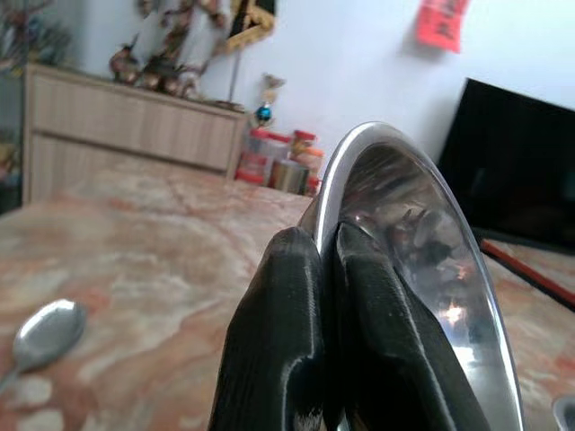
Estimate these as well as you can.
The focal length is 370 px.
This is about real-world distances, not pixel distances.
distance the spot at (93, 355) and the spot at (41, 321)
43mm
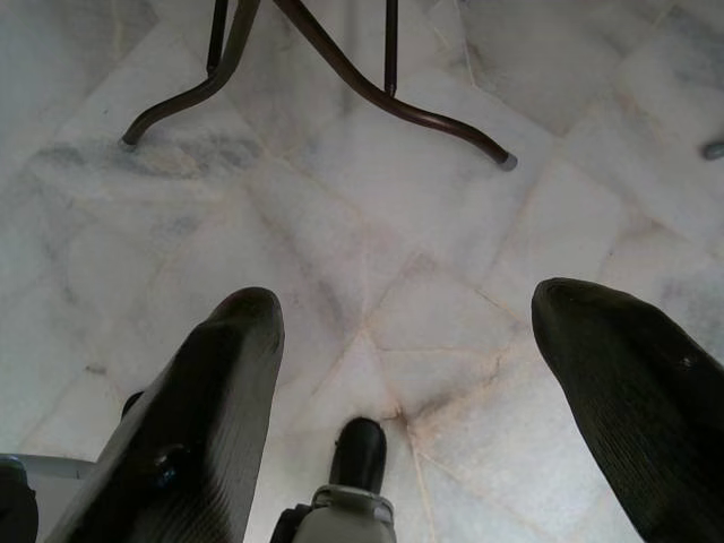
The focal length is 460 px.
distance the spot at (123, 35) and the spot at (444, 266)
743mm
